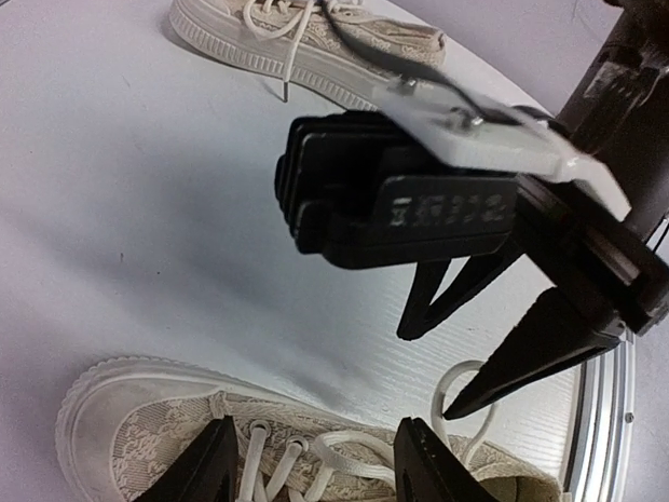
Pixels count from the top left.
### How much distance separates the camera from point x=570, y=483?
about 22.5 cm

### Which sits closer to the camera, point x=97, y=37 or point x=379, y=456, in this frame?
point x=379, y=456

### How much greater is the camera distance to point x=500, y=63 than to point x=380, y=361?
about 26.6 cm

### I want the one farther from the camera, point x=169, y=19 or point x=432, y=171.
point x=169, y=19

